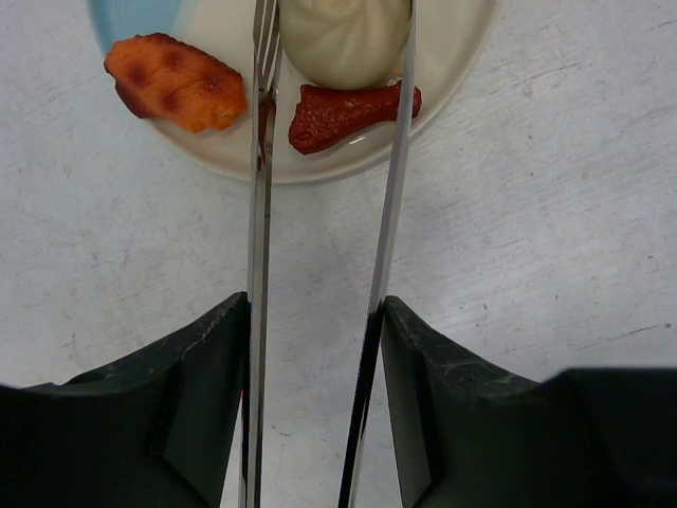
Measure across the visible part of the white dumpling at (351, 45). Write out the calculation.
Physical size ≈ 5.5 cm
Opposite edges: (281, 45), (404, 45)
Size in pixels = 404 - 281 = 123 px
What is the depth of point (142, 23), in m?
0.217
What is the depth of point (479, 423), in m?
0.048
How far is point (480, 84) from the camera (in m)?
0.199
